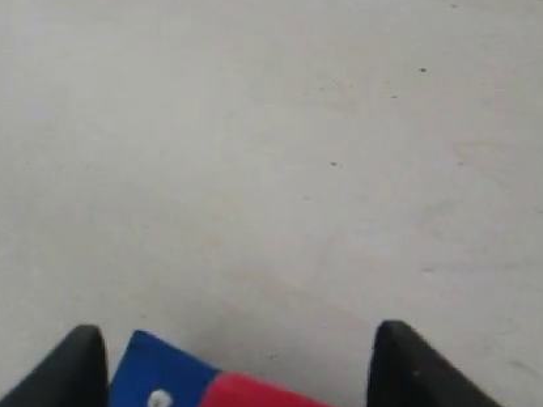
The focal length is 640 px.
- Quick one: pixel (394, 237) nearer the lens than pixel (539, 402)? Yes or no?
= No.
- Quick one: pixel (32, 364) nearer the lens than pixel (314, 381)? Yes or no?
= No.
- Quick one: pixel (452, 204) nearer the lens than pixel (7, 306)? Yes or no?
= Yes.
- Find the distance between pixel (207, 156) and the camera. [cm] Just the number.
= 22.3
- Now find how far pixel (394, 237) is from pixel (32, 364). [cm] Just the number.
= 12.6
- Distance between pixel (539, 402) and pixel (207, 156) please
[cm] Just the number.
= 12.7
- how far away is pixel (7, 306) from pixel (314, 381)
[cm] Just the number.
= 12.4
